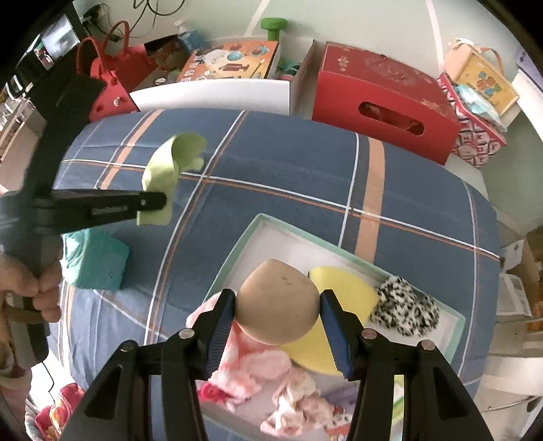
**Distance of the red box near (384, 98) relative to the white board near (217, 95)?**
Looks like 0.324 m.

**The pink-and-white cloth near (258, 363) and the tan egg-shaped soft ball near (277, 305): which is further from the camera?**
The pink-and-white cloth is further away.

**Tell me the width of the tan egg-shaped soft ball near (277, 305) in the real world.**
roughly 0.046 m

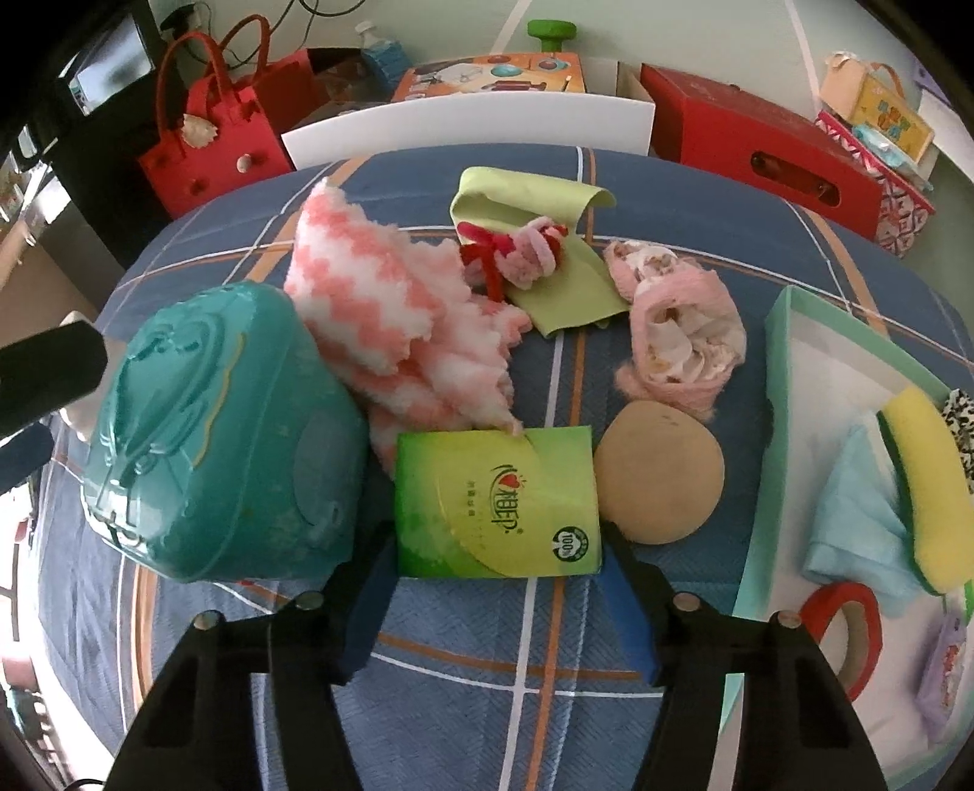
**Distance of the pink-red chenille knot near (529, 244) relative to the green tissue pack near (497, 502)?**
Looks like 0.105 m.

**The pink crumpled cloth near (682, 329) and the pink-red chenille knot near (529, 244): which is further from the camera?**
The pink-red chenille knot is further away.

